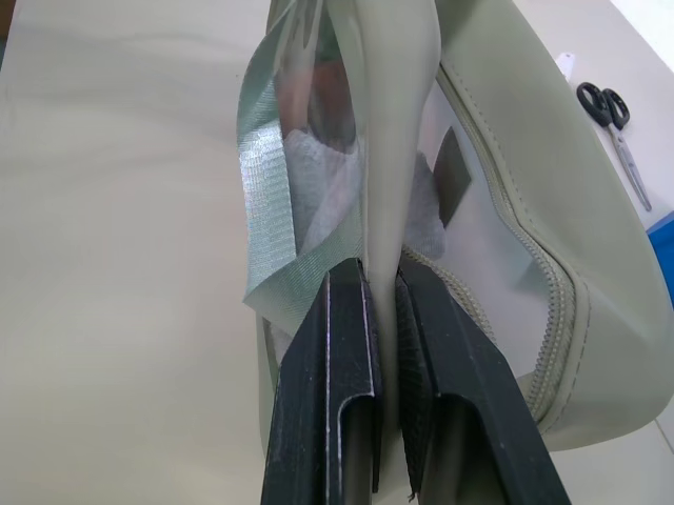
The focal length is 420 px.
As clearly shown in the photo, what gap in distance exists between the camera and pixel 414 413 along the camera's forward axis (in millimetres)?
65

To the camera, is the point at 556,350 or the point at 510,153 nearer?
the point at 556,350

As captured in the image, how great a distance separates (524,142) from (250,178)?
105 mm

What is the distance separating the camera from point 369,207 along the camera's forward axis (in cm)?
8.3

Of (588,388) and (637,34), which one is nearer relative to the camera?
(588,388)

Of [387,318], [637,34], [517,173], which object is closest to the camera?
[387,318]

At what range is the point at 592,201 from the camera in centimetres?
10.0

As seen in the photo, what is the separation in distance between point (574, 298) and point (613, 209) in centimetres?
3.0

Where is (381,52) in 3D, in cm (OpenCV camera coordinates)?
(1.1, -4.3, 8.9)

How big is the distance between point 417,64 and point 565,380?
0.07 meters

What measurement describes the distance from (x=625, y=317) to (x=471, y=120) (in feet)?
0.20

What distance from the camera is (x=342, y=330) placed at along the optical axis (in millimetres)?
66

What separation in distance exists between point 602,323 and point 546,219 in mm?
28

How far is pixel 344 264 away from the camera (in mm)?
82

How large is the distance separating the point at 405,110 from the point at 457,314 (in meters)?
0.04

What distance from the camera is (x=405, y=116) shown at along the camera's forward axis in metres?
0.09

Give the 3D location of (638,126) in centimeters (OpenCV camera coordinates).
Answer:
(34.1, -13.9, 45.8)

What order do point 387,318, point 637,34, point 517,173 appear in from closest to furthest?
point 387,318 < point 517,173 < point 637,34

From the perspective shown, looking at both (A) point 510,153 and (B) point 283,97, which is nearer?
(A) point 510,153

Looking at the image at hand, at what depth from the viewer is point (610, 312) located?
84 millimetres

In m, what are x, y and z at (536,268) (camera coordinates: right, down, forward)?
(0.048, 0.004, 0.097)

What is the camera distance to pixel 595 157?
0.10 meters

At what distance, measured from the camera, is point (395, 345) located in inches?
2.90
